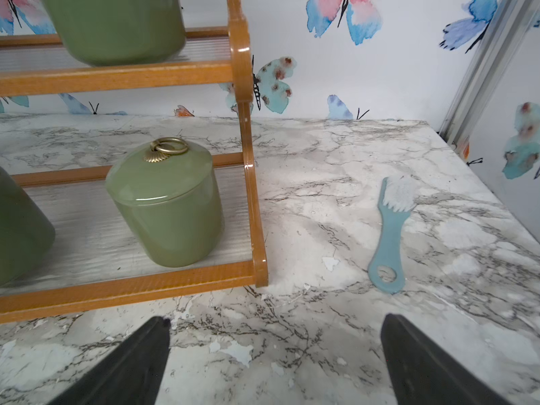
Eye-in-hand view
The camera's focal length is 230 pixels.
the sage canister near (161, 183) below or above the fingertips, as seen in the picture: Above.
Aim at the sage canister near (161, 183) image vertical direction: Up.
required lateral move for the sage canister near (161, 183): Left.
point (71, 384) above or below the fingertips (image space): Below.
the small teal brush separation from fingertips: 0.268 metres.
